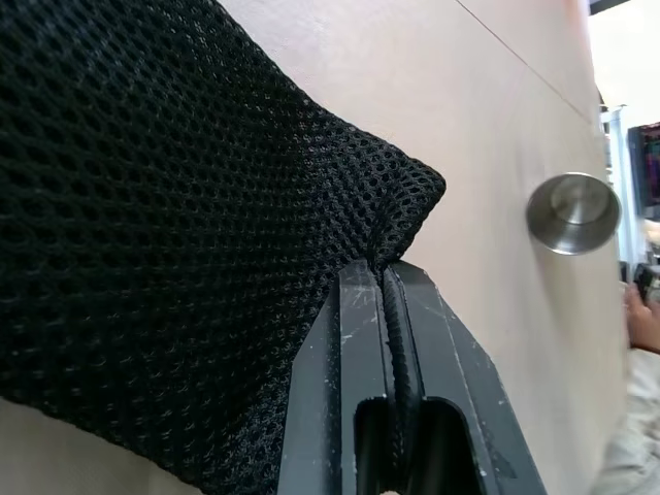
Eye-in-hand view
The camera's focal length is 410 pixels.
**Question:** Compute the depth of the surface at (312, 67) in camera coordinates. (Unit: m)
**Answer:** 0.143 m, roughly.

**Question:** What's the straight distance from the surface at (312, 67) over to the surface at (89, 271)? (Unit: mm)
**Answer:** Around 108 mm.

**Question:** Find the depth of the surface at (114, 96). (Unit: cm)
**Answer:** I'd estimate 7.3 cm.

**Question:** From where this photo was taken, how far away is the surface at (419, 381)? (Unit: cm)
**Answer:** 6.0 cm or so.

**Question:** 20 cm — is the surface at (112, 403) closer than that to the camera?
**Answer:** yes

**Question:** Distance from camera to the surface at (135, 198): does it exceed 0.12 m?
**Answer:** no

